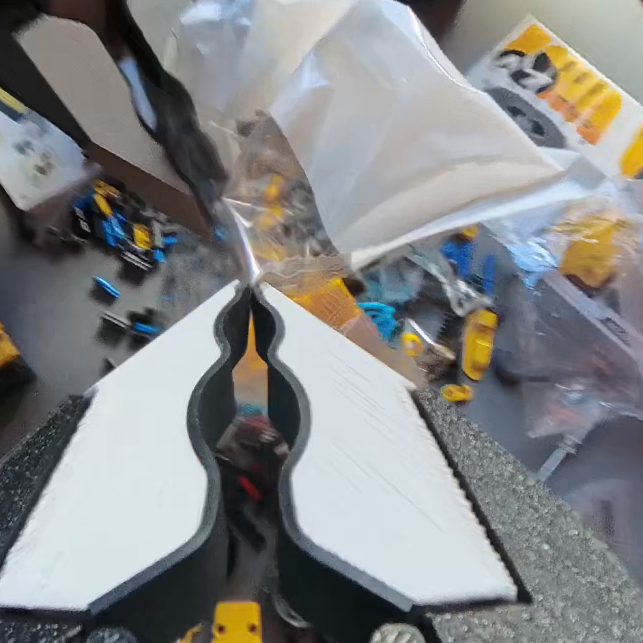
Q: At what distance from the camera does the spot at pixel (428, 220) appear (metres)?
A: Around 0.152 m
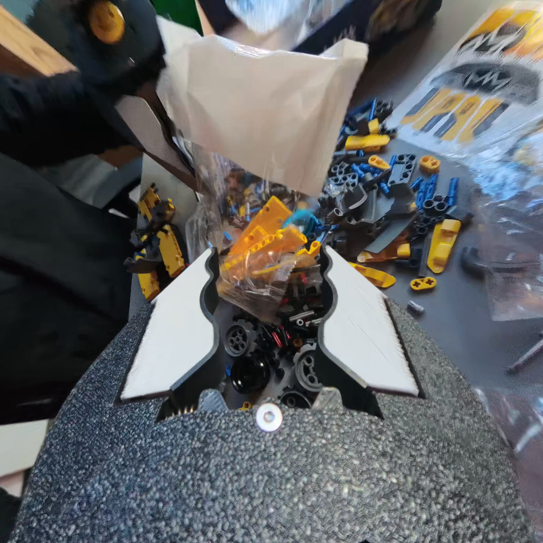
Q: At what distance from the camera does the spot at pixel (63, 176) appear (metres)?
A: Around 2.200 m
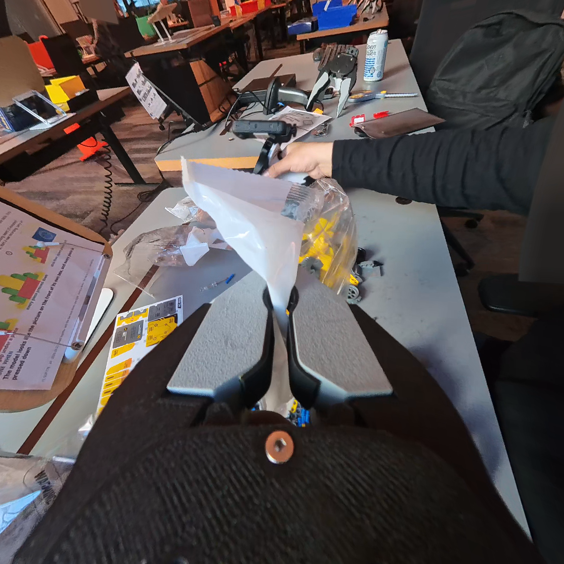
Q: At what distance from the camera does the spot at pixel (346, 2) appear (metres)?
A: Around 2.684 m
